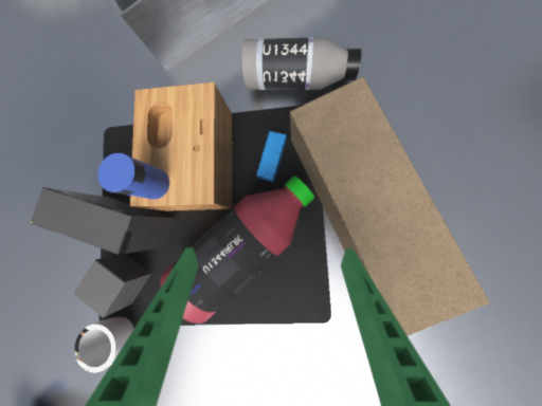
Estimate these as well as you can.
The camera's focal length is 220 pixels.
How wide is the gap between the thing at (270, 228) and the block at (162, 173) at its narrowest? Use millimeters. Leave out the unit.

9

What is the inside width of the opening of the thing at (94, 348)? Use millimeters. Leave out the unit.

37

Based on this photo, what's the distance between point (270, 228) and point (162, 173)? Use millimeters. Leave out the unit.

110

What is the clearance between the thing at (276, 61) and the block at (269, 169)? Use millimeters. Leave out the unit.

49

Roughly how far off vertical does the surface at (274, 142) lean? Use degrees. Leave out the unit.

90

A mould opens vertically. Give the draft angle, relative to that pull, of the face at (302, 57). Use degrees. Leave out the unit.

68

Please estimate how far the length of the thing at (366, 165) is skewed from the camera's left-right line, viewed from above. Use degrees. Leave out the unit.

66

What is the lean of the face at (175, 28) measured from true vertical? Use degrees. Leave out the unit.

0

